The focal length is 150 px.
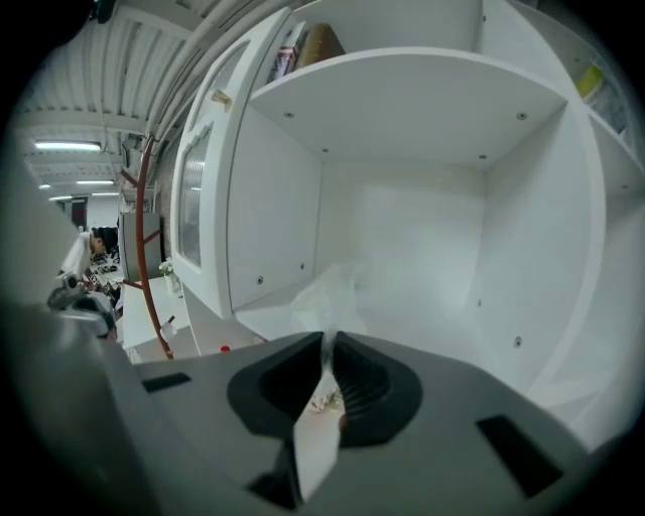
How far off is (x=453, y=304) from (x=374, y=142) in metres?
0.361

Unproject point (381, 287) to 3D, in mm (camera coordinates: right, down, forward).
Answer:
(124, 70, 334)

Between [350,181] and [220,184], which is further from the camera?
[350,181]

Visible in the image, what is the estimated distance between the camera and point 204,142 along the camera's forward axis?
17.9 cm

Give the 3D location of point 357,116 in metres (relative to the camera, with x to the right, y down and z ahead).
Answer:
(0.043, -0.199, 0.168)

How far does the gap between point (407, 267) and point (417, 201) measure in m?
0.140

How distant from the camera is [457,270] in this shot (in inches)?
10.07

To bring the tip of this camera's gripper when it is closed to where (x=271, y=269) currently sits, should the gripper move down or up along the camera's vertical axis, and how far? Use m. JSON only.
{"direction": "up", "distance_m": 0.030}

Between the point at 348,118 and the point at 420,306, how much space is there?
0.378 meters

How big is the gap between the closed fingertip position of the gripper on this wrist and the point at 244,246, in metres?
0.164

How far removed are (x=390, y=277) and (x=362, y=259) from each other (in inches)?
2.96

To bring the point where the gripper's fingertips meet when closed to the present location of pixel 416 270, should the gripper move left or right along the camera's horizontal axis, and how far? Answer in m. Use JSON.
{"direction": "right", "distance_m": 0.196}

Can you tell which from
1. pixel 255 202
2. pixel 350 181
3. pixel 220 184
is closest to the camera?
pixel 220 184

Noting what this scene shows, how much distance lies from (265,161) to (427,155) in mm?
290

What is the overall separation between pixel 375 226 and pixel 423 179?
0.141 metres

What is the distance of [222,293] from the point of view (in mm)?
184

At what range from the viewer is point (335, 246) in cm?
37.1

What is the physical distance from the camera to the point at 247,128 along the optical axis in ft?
0.516

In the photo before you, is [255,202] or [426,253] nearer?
[255,202]

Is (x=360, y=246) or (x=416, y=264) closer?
(x=416, y=264)

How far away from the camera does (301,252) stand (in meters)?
0.344

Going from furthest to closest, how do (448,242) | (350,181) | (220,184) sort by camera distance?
(350,181) → (448,242) → (220,184)

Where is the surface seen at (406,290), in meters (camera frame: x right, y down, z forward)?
(0.175, 0.074, 0.309)

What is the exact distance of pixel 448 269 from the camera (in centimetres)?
26.3

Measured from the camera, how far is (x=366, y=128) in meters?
0.193

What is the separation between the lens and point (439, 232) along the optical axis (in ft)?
0.864

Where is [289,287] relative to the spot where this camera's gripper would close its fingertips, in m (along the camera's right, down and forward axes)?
(-0.072, 0.012, 0.208)
